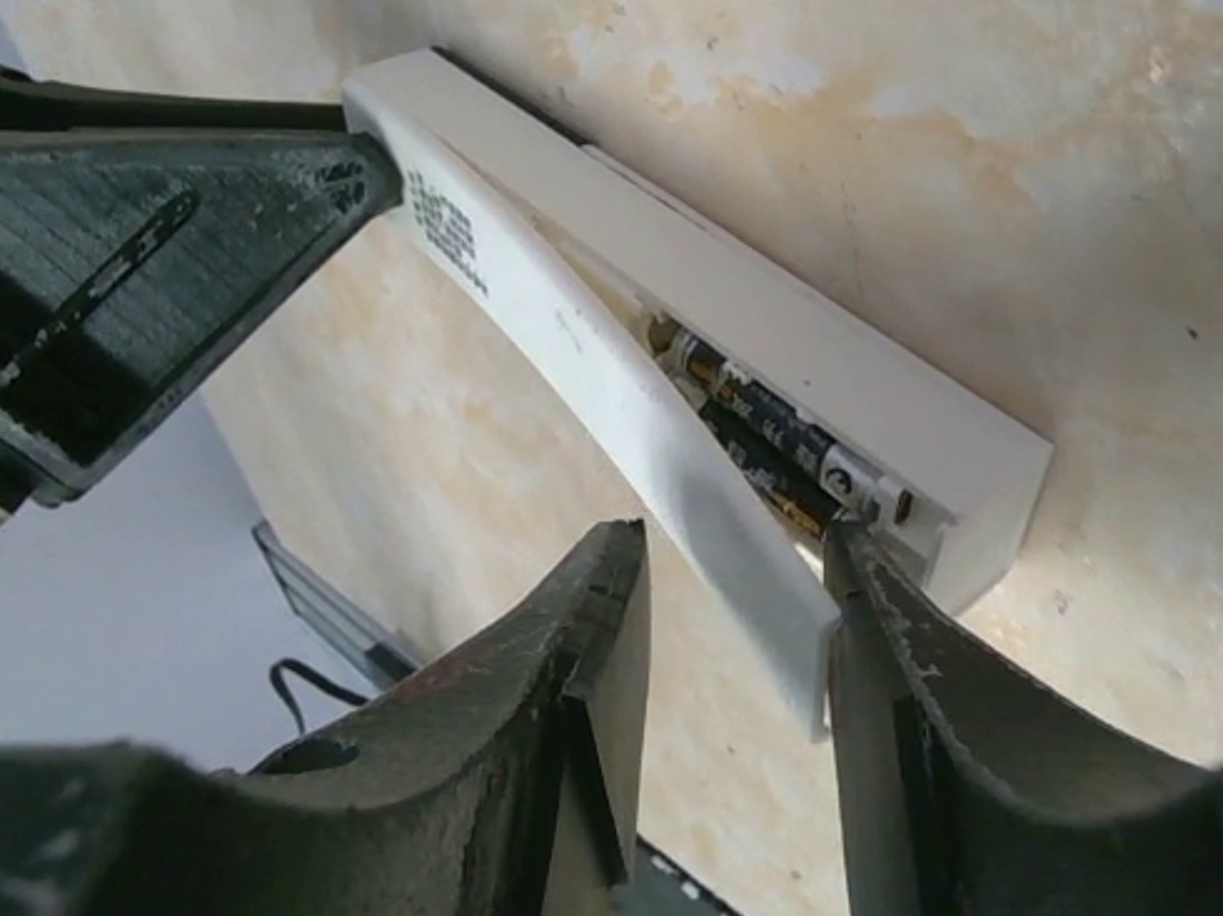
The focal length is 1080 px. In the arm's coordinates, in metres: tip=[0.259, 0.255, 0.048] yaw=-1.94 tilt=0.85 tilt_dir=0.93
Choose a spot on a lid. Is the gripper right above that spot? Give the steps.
Lid: at (702, 495)
Spot straight below the gripper: (733, 538)
Offset right in the picture ≈ -0.001 m
Offset up in the picture ≈ 0.010 m
Picture right, in the arm's axes = (cos(yaw), sin(yaw)) = (cos(-1.94), sin(-1.94)) = (-0.361, -0.933)
Picture up, in the arm's axes = (-sin(yaw), cos(yaw)) = (0.933, -0.361)
Move = offset right × picture right + offset up × picture up = -0.001 × (-0.361, -0.933) + 0.010 × (0.933, -0.361) = (0.010, -0.003) m
Target = tip + move = (0.259, 0.255) + (0.010, -0.003) = (0.269, 0.252) m
Length of the move = √(0.010² + (-0.003)²) = 0.010 m
Lined up (within 0.02 m)? 0.010 < 0.02, so yes
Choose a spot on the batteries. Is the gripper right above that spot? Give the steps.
Batteries: at (767, 425)
Spot straight below the gripper: (733, 538)
Offset right in the picture ≈ -0.005 m (measured parallel to the ground, though from here the point appears right of the landing spot)
Offset up in the picture ≈ 0.011 m
Picture right, in the arm's axes = (cos(yaw), sin(yaw)) = (cos(-1.94), sin(-1.94)) = (-0.361, -0.933)
Picture up, in the arm's axes = (-sin(yaw), cos(yaw)) = (0.933, -0.361)
Move = offset right × picture right + offset up × picture up = -0.005 × (-0.361, -0.933) + 0.011 × (0.933, -0.361) = (0.012, 0.001) m
Target = tip + move = (0.259, 0.255) + (0.012, 0.001) = (0.271, 0.256) m
Length of the move = √(0.012² + 0.001²) = 0.012 m
Lined up (within 0.02 m)? 0.012 < 0.02, so yes
